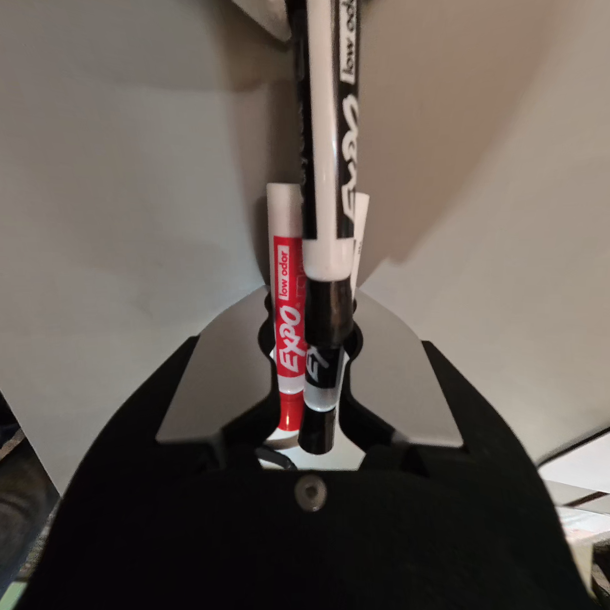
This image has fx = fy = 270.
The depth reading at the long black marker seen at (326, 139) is 72 millimeters.
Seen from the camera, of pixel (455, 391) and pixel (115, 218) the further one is pixel (115, 218).
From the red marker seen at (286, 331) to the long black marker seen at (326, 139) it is 73 millimeters.
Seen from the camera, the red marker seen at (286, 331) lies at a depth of 117 millimeters.
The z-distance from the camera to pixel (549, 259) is 130 millimeters.
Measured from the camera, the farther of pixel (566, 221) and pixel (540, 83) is pixel (566, 221).
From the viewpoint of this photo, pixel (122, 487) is 55 millimeters away.
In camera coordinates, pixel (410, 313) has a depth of 154 millimeters.
